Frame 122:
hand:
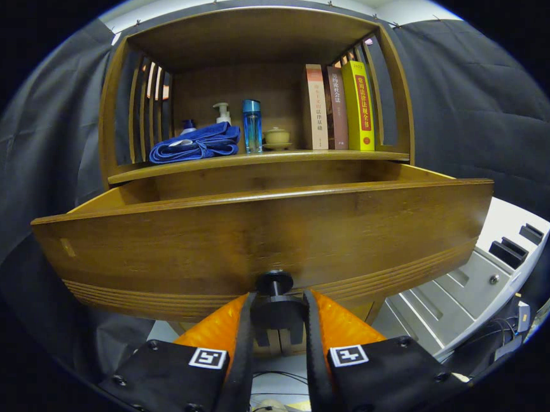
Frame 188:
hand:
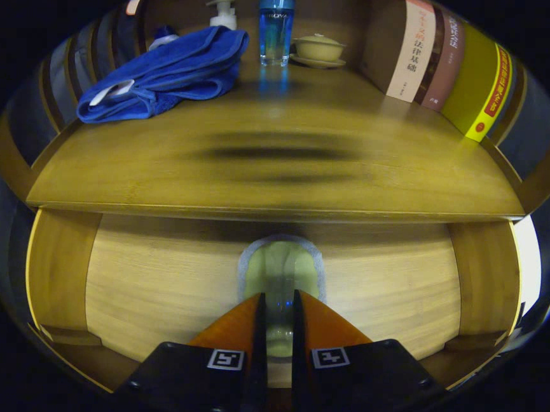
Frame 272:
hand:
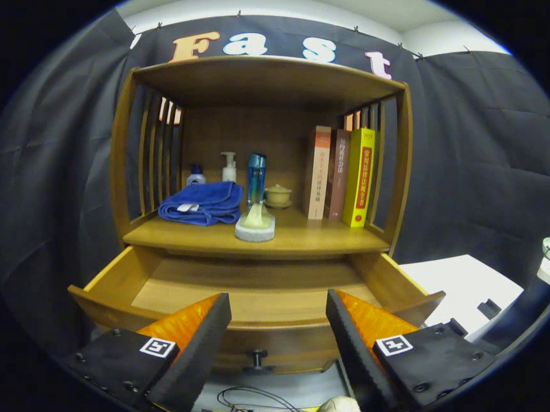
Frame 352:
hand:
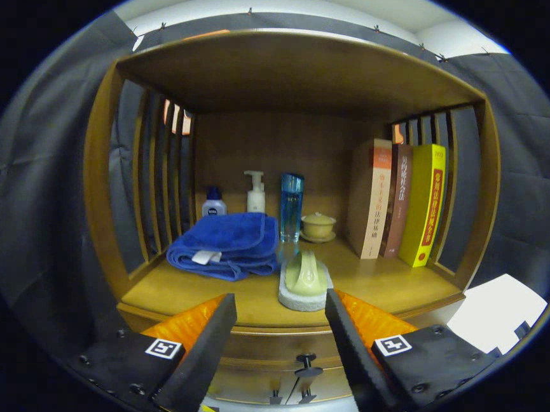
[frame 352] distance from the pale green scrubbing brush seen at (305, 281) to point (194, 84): 15.9 inches
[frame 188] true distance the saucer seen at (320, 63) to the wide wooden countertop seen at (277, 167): 10.2 inches
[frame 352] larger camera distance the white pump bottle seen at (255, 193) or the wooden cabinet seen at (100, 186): the white pump bottle
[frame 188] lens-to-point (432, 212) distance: 3.6 inches
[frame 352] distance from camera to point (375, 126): 19.5 inches
